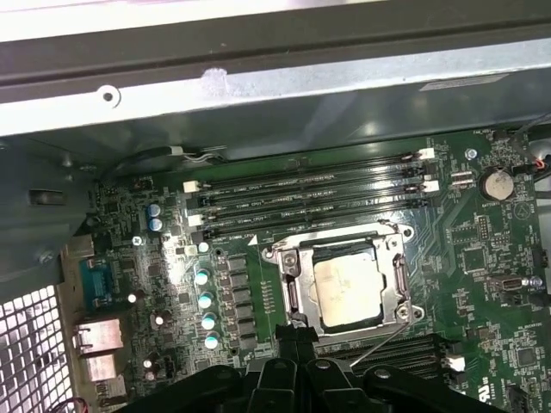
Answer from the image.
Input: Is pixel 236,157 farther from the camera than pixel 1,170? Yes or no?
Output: yes
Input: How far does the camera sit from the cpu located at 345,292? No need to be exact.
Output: 22 centimetres
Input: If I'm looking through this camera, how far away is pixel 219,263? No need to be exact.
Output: 22 centimetres
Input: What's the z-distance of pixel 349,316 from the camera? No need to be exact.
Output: 22 centimetres
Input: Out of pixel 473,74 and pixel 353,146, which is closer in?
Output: pixel 473,74
